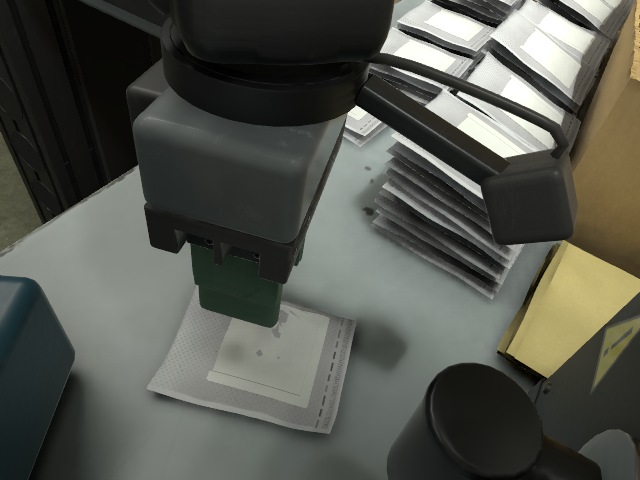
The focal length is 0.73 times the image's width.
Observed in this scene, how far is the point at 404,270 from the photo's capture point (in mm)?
301

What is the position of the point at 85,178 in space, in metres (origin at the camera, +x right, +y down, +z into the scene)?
(-0.353, -0.093, 0.711)

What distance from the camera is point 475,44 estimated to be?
1.557 feet

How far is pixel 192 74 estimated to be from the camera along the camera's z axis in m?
0.137

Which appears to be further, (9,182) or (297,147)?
(9,182)

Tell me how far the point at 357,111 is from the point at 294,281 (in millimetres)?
181

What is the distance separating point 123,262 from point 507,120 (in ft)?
0.873

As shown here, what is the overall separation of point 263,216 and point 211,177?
2.0 cm

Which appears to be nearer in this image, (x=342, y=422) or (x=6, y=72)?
(x=342, y=422)

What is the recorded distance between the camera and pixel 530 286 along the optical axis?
302 mm

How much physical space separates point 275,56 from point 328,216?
19.8cm

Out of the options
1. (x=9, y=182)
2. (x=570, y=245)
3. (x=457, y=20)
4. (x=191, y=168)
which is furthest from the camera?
(x=9, y=182)

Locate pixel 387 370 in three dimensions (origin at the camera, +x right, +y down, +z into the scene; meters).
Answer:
(0.036, 0.070, 0.252)

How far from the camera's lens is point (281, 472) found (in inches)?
8.36

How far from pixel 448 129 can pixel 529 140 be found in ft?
0.660

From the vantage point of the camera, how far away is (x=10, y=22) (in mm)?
516

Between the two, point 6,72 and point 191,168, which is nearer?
point 191,168

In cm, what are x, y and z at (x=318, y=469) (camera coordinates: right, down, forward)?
(-0.1, 10.4, 21.5)

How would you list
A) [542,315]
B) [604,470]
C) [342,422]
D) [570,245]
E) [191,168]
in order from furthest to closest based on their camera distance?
[570,245]
[542,315]
[342,422]
[191,168]
[604,470]

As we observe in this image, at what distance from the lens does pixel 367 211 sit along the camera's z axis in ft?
1.093

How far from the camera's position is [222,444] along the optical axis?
0.217 m

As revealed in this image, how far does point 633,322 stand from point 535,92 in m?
0.246

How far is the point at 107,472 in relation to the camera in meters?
0.204
